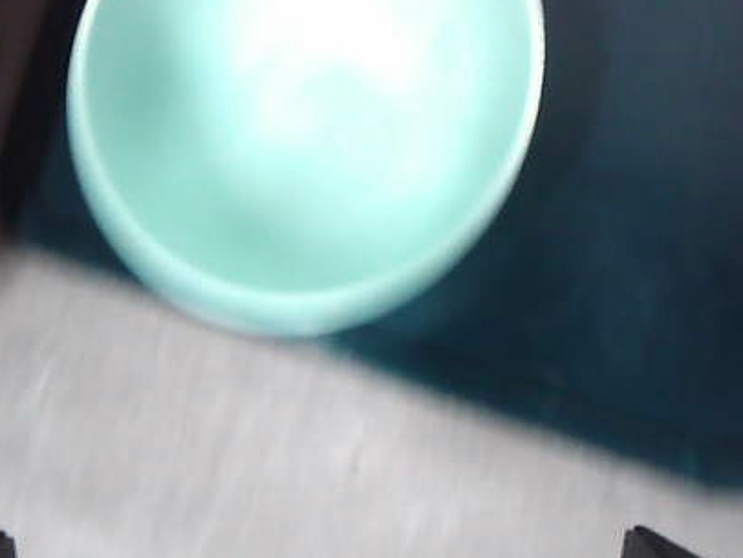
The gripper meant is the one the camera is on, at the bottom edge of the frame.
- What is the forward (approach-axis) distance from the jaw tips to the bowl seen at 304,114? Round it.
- I'd say 0.16 meters.
